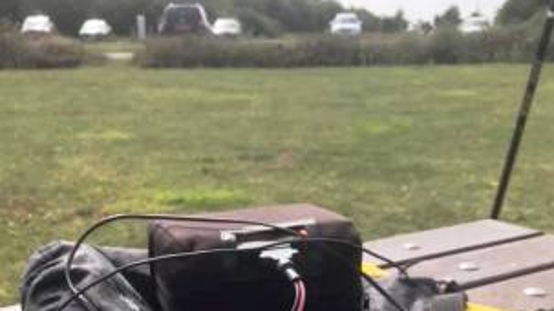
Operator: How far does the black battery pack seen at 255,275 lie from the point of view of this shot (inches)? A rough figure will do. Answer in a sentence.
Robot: The black battery pack seen at 255,275 sits 32 inches from the camera.
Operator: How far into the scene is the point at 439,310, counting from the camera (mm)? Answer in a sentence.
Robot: From the lens, the point at 439,310 is about 820 millimeters away.
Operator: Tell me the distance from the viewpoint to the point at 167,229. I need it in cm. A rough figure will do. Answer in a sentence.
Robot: The range from the camera to the point at 167,229 is 83 centimeters.
